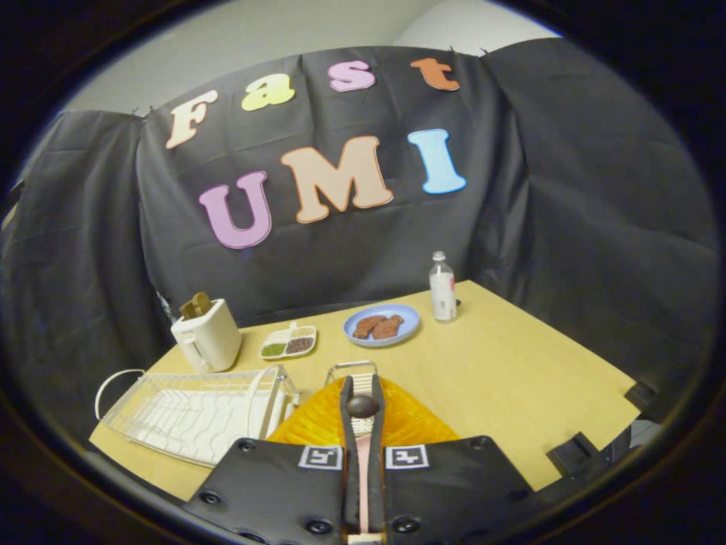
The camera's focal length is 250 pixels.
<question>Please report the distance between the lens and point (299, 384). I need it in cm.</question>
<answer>46.2 cm.</answer>
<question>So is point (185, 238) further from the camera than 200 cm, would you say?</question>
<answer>No.</answer>
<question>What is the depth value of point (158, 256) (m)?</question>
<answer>0.854 m.</answer>
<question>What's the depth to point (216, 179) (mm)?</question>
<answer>824 mm.</answer>
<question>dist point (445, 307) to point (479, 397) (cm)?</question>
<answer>29.5 cm.</answer>
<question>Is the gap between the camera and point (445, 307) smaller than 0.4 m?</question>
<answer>No.</answer>
